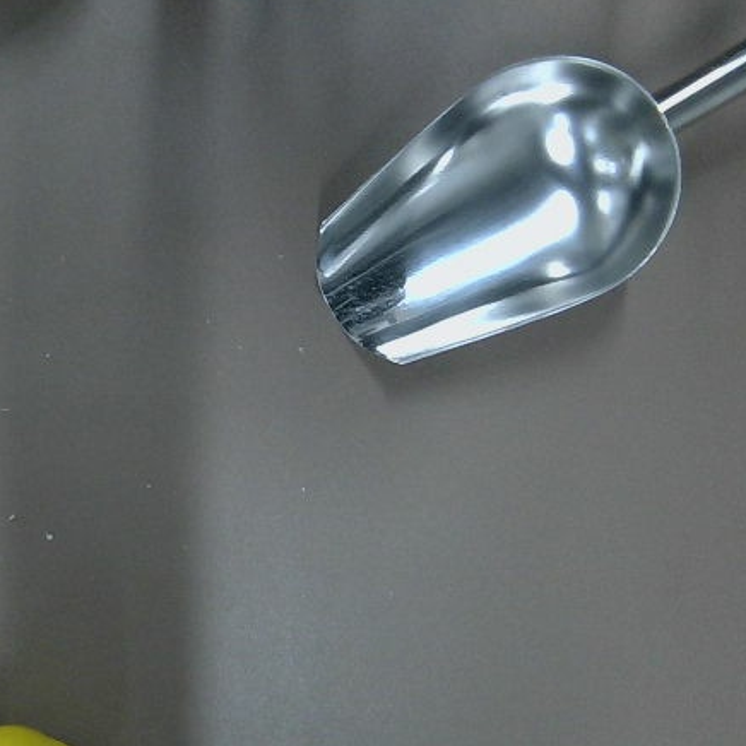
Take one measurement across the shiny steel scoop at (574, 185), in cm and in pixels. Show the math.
Actual size ≈ 9.8 cm
Edge pixels: (534, 63), (609, 288)
Apparent size = √((609 - 534)² + (288 - 63)²) = 237 px
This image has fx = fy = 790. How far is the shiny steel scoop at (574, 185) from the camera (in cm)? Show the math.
Distance = focal length · actual size / apparent size = 790 · 9.8 / 237 = 32.7 cm
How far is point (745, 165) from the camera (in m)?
0.354
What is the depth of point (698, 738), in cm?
36.0
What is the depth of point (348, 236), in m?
0.346
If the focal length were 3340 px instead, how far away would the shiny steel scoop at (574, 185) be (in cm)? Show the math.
Distance = focal length · actual size / apparent size = 3340 · 9.8 / 237 = 138.1 cm
